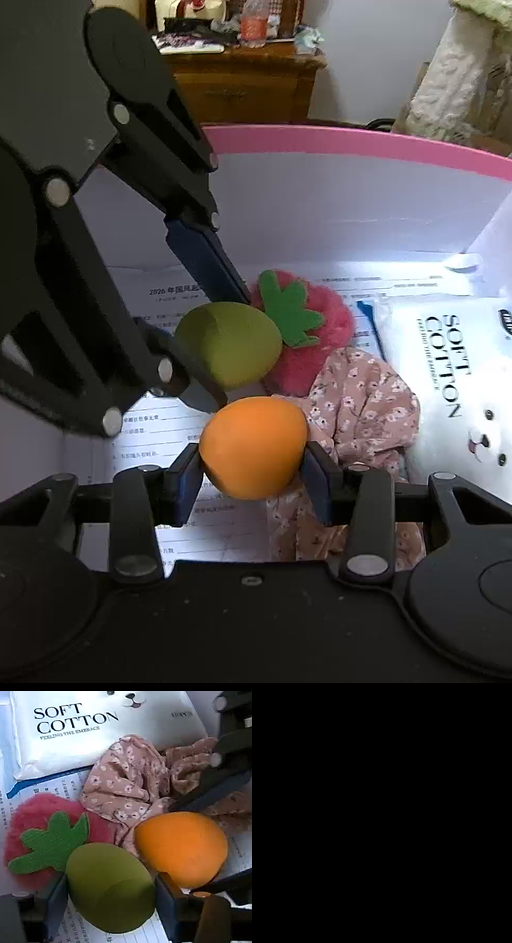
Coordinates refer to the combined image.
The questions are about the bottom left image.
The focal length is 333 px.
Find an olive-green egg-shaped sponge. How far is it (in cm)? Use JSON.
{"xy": [110, 884], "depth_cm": 14.5}
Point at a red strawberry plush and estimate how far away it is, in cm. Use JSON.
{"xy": [41, 830], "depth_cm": 18.8}
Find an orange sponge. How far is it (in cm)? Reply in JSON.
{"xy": [181, 848], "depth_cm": 15.7}
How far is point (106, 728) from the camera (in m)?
0.227
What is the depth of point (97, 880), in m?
0.147
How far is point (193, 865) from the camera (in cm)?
15.5
